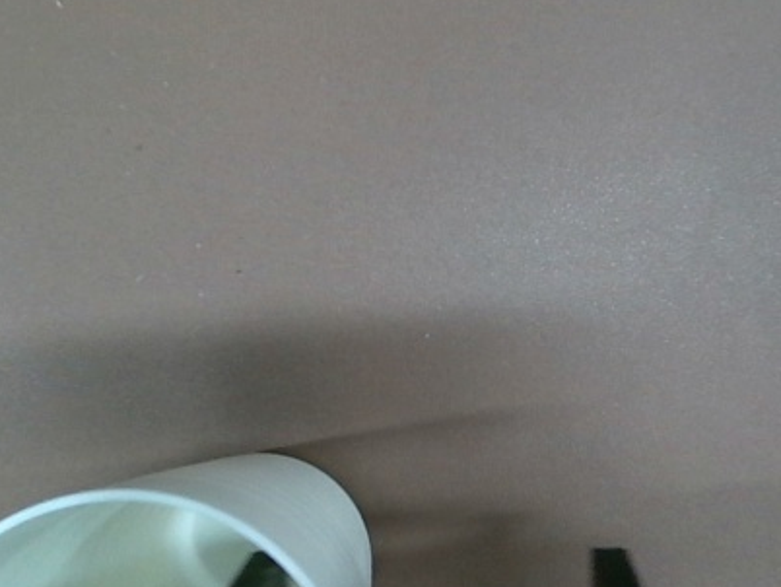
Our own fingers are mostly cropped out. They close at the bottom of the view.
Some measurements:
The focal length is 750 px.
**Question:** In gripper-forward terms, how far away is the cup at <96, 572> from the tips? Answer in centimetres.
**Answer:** 0.7

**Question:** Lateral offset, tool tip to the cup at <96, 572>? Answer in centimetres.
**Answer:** left 7.7

